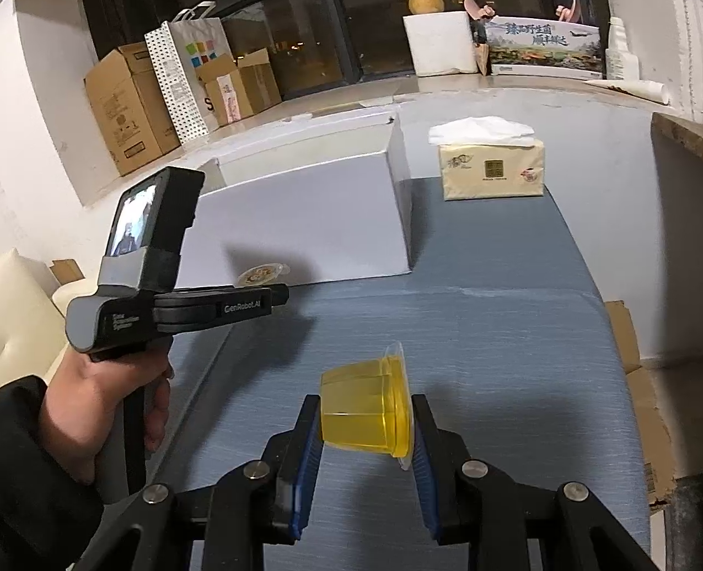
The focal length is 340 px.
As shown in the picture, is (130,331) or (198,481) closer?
(130,331)

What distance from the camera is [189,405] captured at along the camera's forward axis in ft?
0.81

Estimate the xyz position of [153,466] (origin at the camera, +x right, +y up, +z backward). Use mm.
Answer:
(-158, -137, -205)

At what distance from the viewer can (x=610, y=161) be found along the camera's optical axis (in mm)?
437

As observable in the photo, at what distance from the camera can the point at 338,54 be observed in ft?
2.92

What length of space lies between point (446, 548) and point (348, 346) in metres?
0.17

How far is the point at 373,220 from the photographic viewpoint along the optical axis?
284 mm

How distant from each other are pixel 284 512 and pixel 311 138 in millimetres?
455

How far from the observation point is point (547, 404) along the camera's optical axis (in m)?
0.18

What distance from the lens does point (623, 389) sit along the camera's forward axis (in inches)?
6.55

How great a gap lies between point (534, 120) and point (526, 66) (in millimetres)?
321

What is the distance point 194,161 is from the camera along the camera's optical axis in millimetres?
617

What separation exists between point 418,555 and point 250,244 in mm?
289

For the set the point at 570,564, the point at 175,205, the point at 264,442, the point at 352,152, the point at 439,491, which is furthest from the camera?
the point at 352,152

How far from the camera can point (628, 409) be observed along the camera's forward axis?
0.506ft

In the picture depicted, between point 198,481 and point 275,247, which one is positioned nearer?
point 198,481

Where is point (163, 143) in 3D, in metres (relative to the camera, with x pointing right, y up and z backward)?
(-0.542, 0.425, -0.814)

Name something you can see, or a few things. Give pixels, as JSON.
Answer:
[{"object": "yellow jelly cup", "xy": [363, 409]}]
